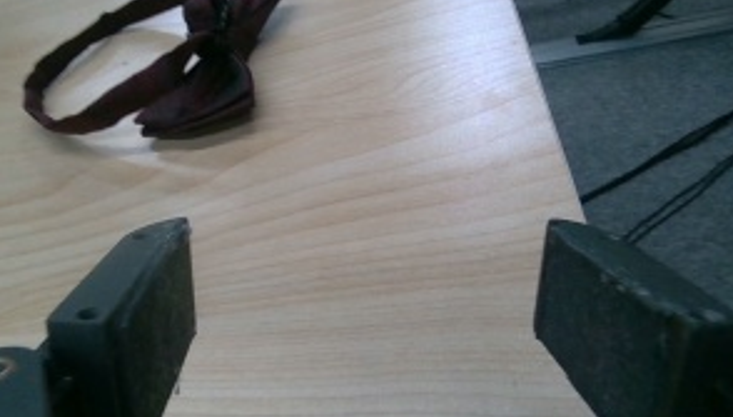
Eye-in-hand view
[request] please estimate depth for point x=527, y=320
Use centimeters.
[reply] 14.5
[request] Can you measure point x=203, y=11 to point x=125, y=113 (centimeters)?
[reply] 7.1
[request] What's the depth of point x=125, y=113 in this frame (centimeters)?
[reply] 24.4
[request] Judging from the image, how far is point x=81, y=363 from point x=312, y=116 (centimeters)?
[reply] 17.0
[request] Between point x=644, y=405 and point x=300, y=218, how far is it (centimeters)?
[reply] 12.9
[request] If I'm looking through this camera, how far away is point x=644, y=405 (centimeters)?
[reply] 7.6
[request] camera to point x=300, y=218 distance pls
Use centimeters.
[reply] 18.7
